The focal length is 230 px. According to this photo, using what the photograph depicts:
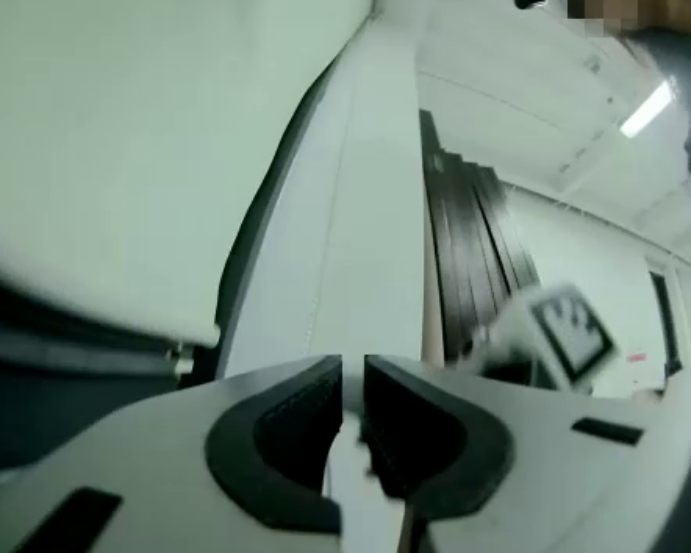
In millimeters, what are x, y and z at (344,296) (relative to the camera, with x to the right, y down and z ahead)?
(-1, 27, 324)

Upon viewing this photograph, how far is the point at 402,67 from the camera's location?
572mm

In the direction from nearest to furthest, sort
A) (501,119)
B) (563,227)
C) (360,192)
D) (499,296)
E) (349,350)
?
(349,350), (360,192), (499,296), (501,119), (563,227)

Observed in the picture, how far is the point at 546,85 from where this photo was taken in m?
1.05

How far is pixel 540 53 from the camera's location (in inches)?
34.02

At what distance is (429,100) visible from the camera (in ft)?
4.77

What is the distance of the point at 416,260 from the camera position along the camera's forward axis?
1.170 feet

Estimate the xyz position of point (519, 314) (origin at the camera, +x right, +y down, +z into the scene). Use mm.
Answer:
(101, 26, 121)

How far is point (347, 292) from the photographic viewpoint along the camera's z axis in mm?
327

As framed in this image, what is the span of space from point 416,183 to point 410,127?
0.584 feet

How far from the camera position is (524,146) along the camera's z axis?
1.62 m

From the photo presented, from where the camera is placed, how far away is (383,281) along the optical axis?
339 millimetres

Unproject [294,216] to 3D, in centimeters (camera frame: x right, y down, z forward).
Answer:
(-7.9, -9.2, 35.2)

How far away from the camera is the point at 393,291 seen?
1.103 ft

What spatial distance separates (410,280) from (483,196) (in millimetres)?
541

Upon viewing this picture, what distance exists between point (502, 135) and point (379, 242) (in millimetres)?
2136

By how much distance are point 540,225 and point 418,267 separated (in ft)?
8.07

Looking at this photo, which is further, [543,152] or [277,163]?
[543,152]

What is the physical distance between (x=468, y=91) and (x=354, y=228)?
72.51 inches

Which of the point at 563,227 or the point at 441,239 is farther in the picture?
the point at 563,227

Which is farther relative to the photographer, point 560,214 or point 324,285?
point 560,214

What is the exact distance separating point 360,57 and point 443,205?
0.58 meters

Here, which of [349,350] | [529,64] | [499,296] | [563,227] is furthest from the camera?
[563,227]
